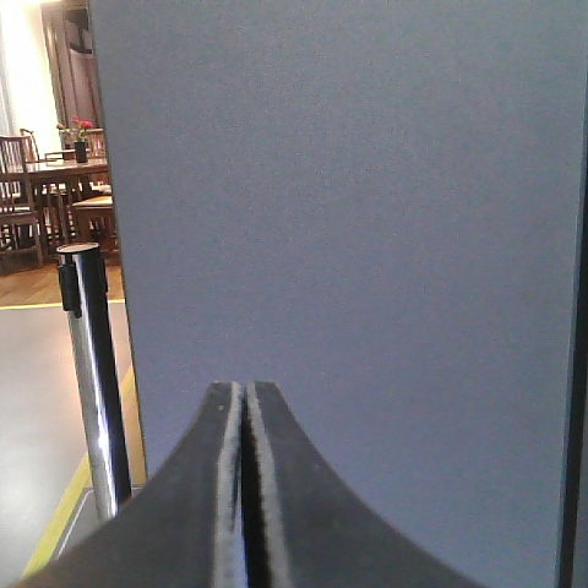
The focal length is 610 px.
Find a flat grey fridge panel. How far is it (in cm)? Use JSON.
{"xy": [368, 184], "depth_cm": 47.6}
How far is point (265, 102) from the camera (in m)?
0.462
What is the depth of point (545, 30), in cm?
43.7
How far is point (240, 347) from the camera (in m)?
0.519
